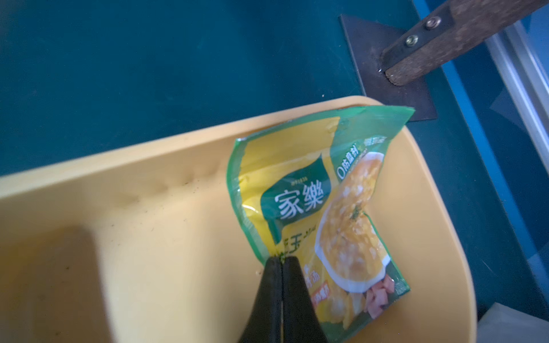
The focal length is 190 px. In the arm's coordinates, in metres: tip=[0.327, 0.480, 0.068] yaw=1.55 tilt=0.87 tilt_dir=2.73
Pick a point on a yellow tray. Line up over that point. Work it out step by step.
Yellow tray: pixel (128, 261)
Spot straight below the gripper: (275, 274)
Offset right in the image ~ -0.070 m
Offset up in the image ~ 0.003 m
Image right, in the arm's axes = (cos(yaw), sin(yaw)) = (cos(1.55), sin(1.55)) = (0.021, 1.000)
Image up, in the arm's axes = (-sin(yaw), cos(yaw)) = (-1.000, 0.021)
Move = offset right * image right + offset up * image up = -0.070 * (0.021, 1.000) + 0.003 * (-1.000, 0.021) = (-0.004, -0.070) m
Goal = tip + move = (0.327, 0.480) + (-0.004, -0.070) = (0.323, 0.410) m
Distance to move = sqrt((-0.004)**2 + (-0.070)**2) = 0.070 m
Lined up to begin with (within 0.02 m)? 0.070 >= 0.02, so no
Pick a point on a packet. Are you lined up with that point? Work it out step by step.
Packet: pixel (306, 167)
Spot straight below the gripper: (275, 274)
Offset right in the image ~ 0.011 m
Offset up in the image ~ 0.049 m
Image right, in the arm's axes = (cos(yaw), sin(yaw)) = (cos(1.55), sin(1.55)) = (0.021, 1.000)
Image up, in the arm's axes = (-sin(yaw), cos(yaw)) = (-1.000, 0.021)
Move = offset right * image right + offset up * image up = 0.011 * (0.021, 1.000) + 0.049 * (-1.000, 0.021) = (-0.049, 0.012) m
Goal = tip + move = (0.327, 0.480) + (-0.049, 0.012) = (0.278, 0.492) m
Distance to move = sqrt((-0.049)**2 + 0.012**2) = 0.050 m
Lined up (within 0.02 m)? 0.050 >= 0.02, so no
